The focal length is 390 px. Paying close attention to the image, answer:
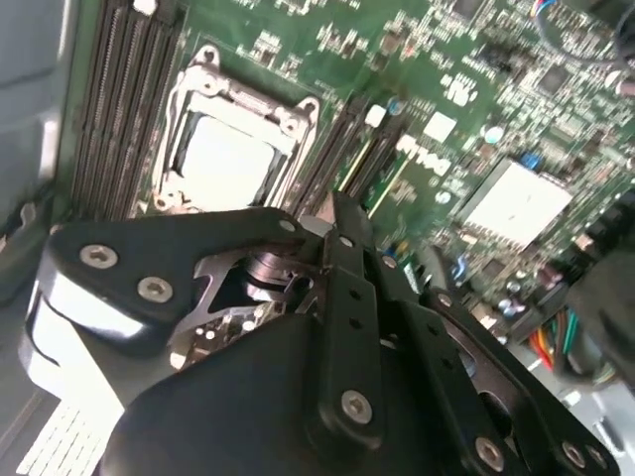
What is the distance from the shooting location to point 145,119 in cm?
21.1

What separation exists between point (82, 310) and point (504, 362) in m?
0.100

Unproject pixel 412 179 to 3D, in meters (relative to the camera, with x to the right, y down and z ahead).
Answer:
(0.056, -0.032, 0.228)

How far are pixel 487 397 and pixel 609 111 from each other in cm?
18.2

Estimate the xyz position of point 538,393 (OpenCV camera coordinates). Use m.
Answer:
(0.055, 0.039, 0.096)

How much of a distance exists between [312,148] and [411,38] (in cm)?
7.4

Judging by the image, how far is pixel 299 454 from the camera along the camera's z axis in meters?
0.061

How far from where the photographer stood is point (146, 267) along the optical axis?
78 mm

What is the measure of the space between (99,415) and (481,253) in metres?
0.235

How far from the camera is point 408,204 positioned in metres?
0.237

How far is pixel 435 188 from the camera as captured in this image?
0.756 feet

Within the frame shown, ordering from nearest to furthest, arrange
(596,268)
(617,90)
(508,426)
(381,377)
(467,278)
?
(381,377) → (508,426) → (617,90) → (596,268) → (467,278)

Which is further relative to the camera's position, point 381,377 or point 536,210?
point 536,210

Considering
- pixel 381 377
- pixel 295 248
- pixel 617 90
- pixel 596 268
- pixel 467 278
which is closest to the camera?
pixel 381 377

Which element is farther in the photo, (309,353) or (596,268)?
(596,268)

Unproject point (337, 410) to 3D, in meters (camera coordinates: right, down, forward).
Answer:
(0.003, 0.028, 0.062)

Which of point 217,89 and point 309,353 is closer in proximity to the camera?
point 309,353

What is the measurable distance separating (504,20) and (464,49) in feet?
0.067

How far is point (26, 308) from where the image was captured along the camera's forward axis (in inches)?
9.80

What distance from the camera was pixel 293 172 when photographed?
0.225 m

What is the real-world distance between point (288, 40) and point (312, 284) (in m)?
0.134

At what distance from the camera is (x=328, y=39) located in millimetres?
190

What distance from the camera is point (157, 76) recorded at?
0.654 ft
